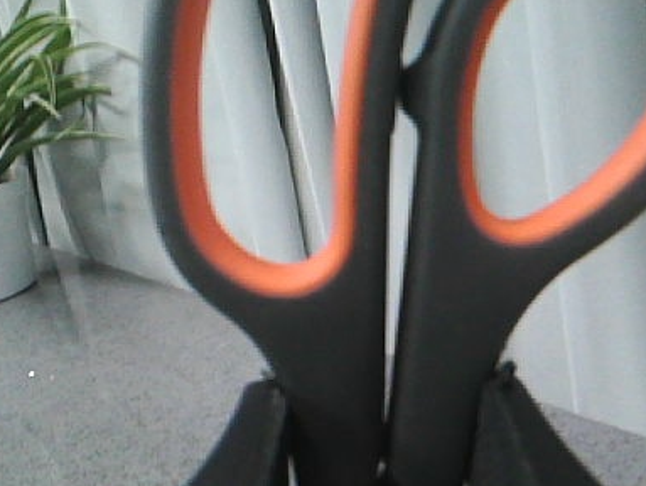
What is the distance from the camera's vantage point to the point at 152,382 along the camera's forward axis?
699mm

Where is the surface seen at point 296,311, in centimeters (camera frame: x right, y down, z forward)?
(-0.3, 0.8, 10.2)

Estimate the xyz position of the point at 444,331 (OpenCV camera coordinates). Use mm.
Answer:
(15, 11, 103)

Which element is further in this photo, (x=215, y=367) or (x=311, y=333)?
(x=215, y=367)

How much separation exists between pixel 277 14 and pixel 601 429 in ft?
1.255

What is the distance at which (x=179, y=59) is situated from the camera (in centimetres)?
9.7

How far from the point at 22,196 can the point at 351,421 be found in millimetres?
966

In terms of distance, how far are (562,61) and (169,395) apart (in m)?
0.400

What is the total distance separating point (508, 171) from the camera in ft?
1.703

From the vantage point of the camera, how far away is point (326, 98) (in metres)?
0.637

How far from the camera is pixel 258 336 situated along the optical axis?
10.4 centimetres

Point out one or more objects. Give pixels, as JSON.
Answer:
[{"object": "scissors", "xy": [414, 152]}]

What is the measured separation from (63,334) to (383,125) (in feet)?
2.636

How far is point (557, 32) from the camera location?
1.469ft

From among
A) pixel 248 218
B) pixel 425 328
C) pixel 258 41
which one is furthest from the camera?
pixel 248 218

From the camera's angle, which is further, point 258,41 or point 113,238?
point 113,238

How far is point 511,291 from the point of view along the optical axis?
0.102 metres

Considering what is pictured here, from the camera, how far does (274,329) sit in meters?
0.103
